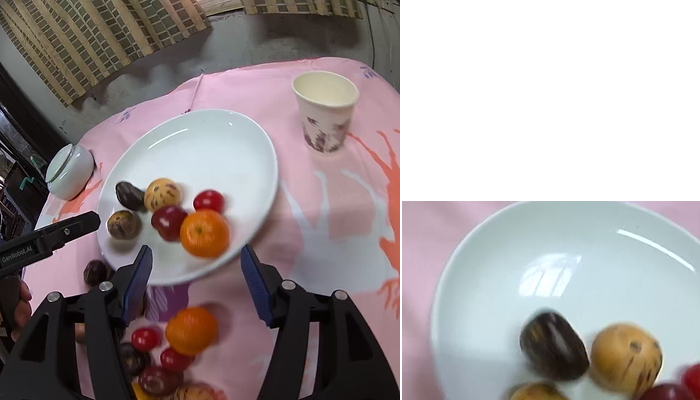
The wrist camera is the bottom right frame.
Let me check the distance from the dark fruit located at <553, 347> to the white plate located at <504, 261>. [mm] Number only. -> 94
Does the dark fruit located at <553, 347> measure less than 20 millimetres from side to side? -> No.
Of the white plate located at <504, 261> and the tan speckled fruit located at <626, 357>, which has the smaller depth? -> tan speckled fruit
